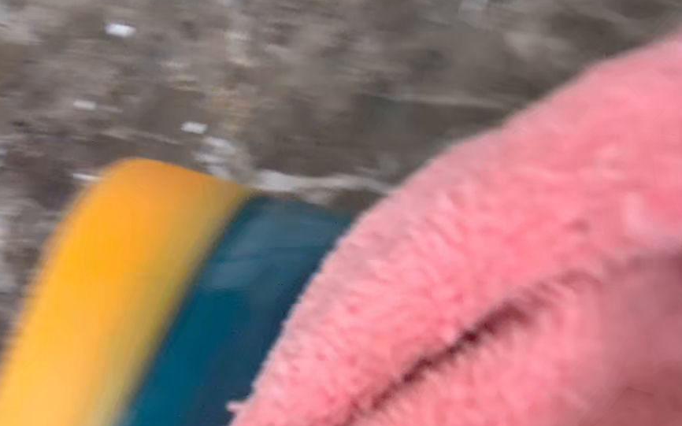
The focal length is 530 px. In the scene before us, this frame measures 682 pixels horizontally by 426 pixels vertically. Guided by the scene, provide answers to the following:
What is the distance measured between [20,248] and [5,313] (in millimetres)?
26

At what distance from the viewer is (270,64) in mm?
193

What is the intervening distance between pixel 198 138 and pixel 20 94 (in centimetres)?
9.7

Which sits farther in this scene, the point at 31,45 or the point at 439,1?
the point at 31,45

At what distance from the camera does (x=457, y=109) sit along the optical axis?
171 mm

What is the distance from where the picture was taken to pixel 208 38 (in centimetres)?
20.3

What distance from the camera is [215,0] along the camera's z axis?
0.21 metres

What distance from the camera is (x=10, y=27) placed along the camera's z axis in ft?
0.77

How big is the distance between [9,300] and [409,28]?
0.18 metres

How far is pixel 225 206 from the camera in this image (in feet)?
0.38

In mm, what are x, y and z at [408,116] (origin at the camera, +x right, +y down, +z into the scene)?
(19, -26, 175)

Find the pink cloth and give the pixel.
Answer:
(543, 361)

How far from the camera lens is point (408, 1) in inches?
7.26

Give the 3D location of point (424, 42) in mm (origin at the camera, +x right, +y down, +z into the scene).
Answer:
(24, -48, 180)

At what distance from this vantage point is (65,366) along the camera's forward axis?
0.10 metres

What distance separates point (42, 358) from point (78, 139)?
0.421 ft
